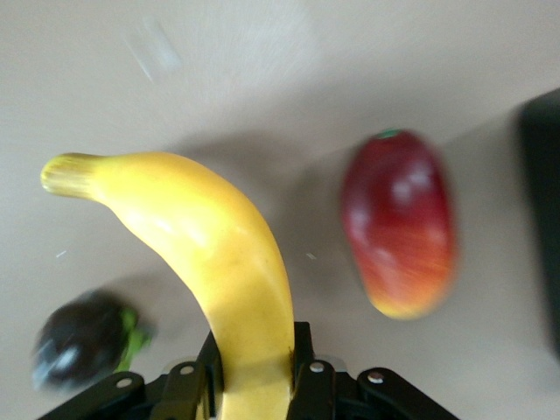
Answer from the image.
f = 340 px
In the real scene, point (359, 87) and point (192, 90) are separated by 10cm, point to point.
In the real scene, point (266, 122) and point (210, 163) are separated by 4cm, point to point.
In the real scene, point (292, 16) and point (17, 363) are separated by 34cm, point to point.
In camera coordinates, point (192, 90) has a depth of 20cm.
